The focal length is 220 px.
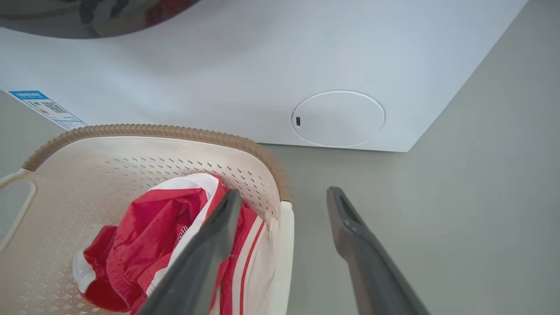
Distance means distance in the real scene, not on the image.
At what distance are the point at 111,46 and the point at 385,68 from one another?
8.49 inches

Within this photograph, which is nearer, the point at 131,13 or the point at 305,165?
the point at 131,13

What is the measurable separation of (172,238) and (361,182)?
254mm

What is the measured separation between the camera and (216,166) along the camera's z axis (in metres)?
0.23

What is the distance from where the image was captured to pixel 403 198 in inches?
11.28

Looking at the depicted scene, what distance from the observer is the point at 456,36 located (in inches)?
4.98

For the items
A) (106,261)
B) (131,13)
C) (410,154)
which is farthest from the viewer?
(410,154)

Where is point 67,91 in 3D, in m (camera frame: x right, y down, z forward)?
(-0.248, -0.078, 0.241)

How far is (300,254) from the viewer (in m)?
0.28

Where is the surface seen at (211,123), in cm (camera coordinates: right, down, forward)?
(-8.5, -4.2, 26.7)

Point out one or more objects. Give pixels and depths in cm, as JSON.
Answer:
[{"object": "white washer", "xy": [262, 65], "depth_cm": 17.1}]

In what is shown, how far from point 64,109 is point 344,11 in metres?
0.37

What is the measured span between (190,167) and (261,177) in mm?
92

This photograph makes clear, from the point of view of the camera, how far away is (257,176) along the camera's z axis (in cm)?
21.1

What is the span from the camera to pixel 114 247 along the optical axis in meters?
0.23

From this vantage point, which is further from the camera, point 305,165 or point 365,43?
point 305,165

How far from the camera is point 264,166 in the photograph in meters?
0.19

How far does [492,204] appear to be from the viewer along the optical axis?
0.26 m
